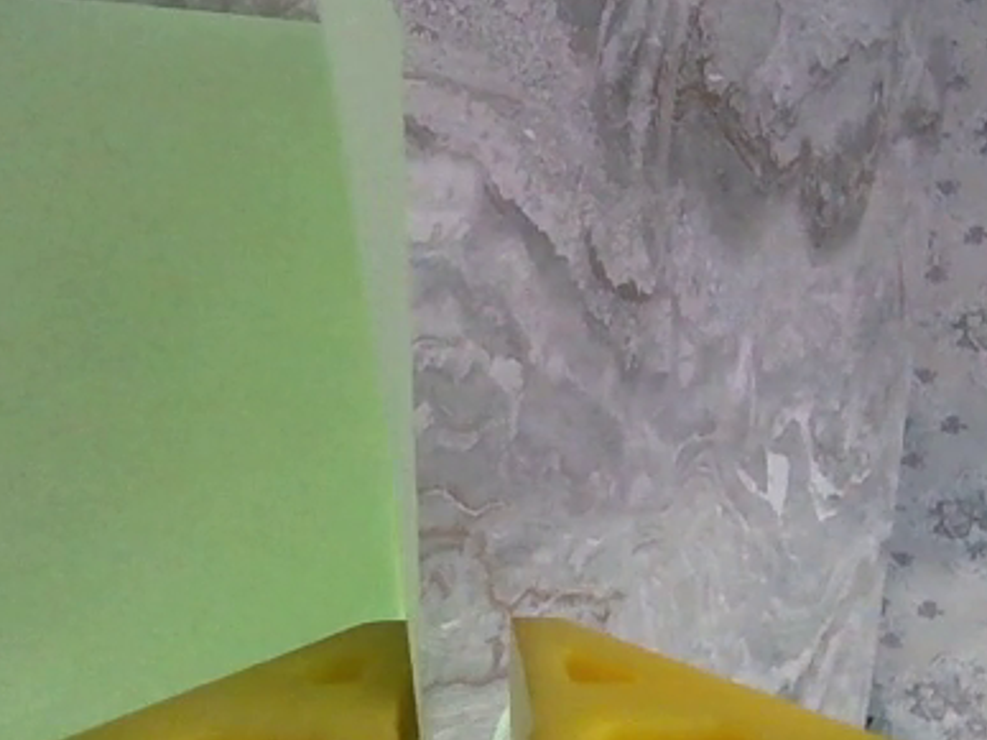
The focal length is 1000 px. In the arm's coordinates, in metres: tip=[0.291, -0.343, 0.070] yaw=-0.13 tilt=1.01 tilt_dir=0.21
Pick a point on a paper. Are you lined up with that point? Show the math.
Paper: pixel (52, 404)
Going straight down, the gripper lands at: (128, 556)
Gap right in the image ≈ -0.008 m
Gap up in the image ≈ 0.020 m
Image right, in the arm's axes = (cos(yaw), sin(yaw)) = (cos(-0.13), sin(-0.13)) = (0.992, -0.130)
Image up, in the arm's axes = (-sin(yaw), cos(yaw)) = (0.130, 0.992)
Move = gap right · image right + gap up · image up = -0.008 · (0.992, -0.130) + 0.020 · (0.130, 0.992) = (-0.005, 0.021) m
New position = tip + move = (0.291, -0.343) + (-0.005, 0.021) = (0.286, -0.322) m
Length of the move = √((-0.005)² + 0.021²) = 0.022 m
Lined up (within 0.02 m)? 0.022 ≥ 0.02, so no
